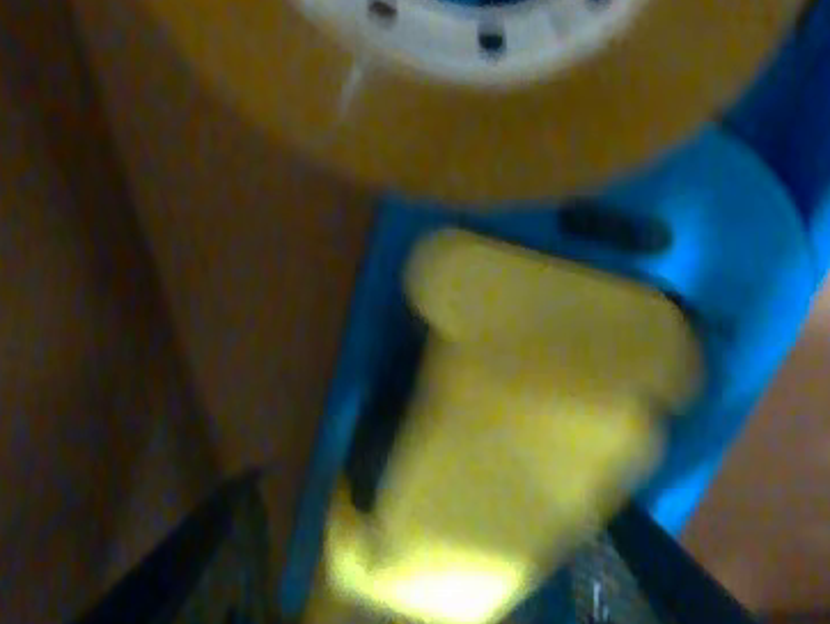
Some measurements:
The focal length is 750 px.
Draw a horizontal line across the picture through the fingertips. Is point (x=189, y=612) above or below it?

In the picture, point (x=189, y=612) is below the fingertips.

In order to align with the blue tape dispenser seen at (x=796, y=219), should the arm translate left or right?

The blue tape dispenser seen at (x=796, y=219) is positioned to the gripper's right.

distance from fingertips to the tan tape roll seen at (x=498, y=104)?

From the fingertips, the distance to the tan tape roll seen at (x=498, y=104) comes to 2.2 inches.

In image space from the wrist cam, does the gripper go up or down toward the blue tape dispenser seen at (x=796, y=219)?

To face the blue tape dispenser seen at (x=796, y=219) head-on, the arm should shift in its camera frame up.

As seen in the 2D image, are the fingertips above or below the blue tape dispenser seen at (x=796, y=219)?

In the 2D image, the fingertips are below the blue tape dispenser seen at (x=796, y=219).

